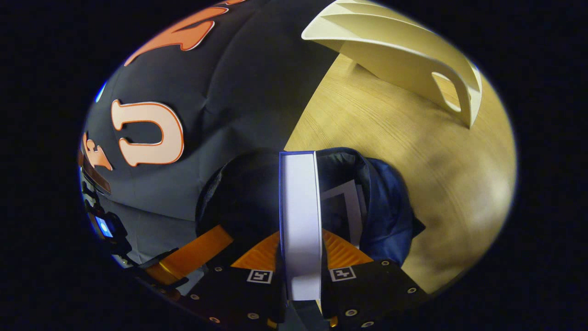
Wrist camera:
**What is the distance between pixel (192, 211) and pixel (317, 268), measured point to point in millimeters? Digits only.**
674

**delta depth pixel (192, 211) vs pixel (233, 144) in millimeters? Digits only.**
77

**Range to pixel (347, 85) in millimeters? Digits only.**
299

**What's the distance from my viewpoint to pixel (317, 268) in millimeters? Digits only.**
98

